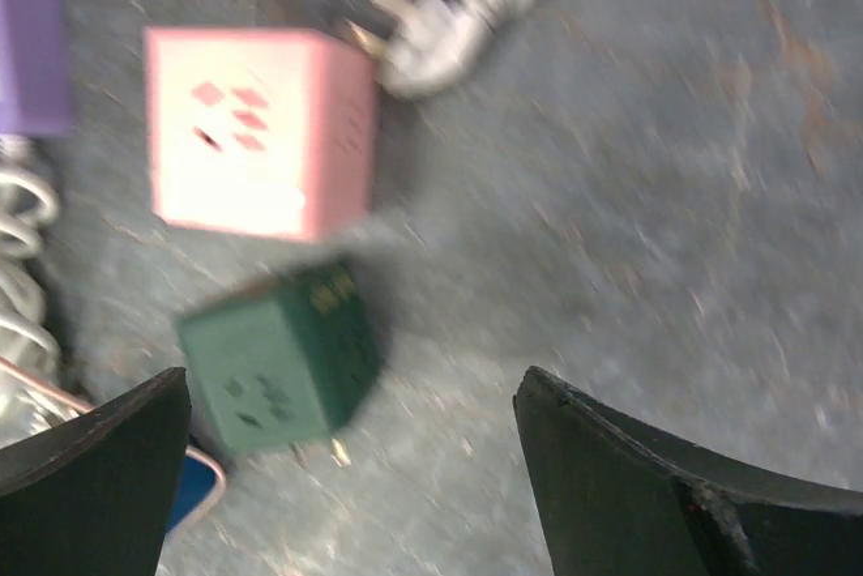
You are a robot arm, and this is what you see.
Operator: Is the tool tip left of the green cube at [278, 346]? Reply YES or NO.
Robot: NO
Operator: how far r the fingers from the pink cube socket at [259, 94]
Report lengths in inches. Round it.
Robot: The pink cube socket at [259, 94] is 3 inches away.
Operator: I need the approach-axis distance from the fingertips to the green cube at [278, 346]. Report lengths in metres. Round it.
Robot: Approximately 0.03 metres.
